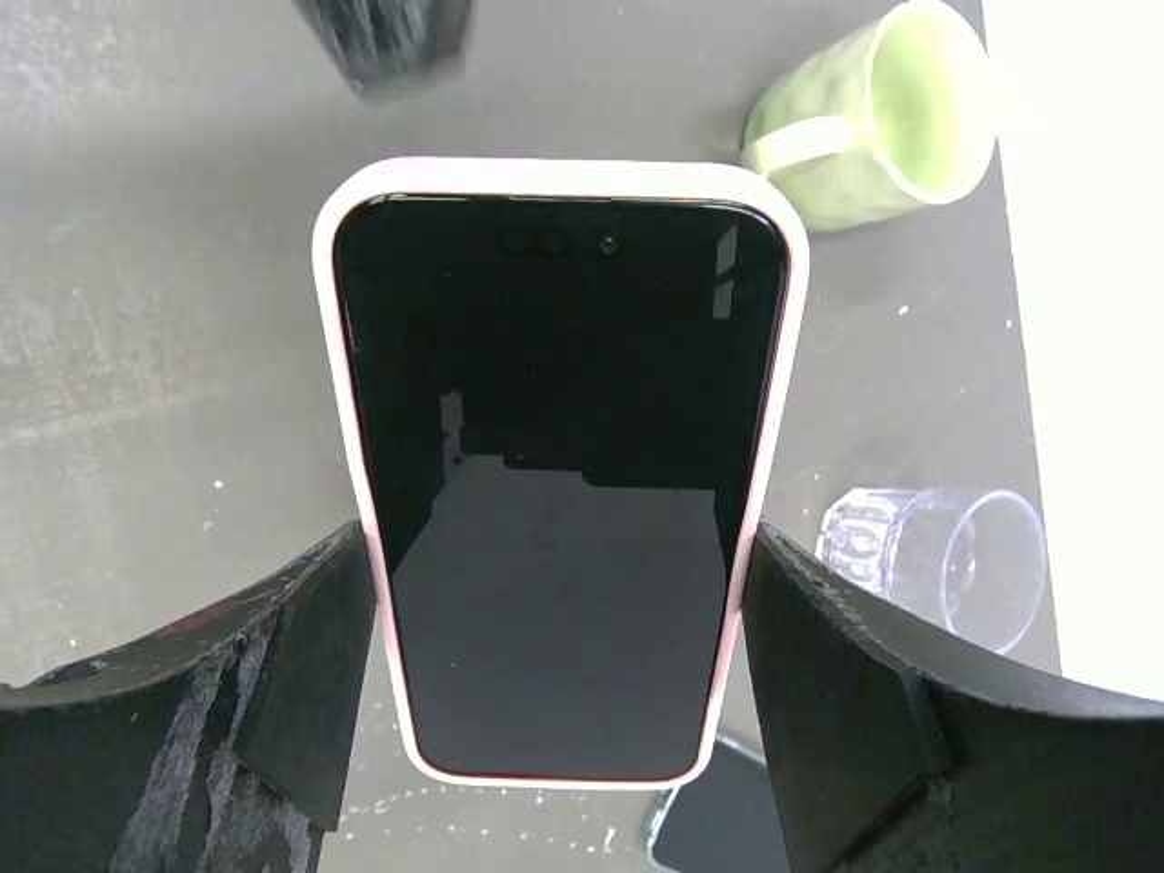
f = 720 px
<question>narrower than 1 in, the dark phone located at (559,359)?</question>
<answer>no</answer>
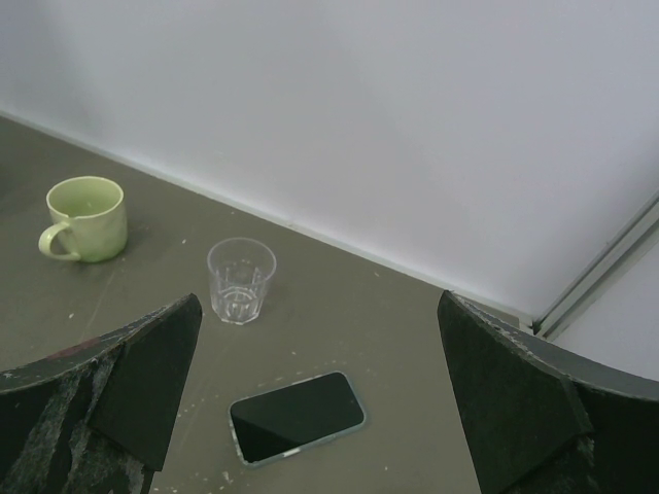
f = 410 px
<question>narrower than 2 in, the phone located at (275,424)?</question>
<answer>no</answer>
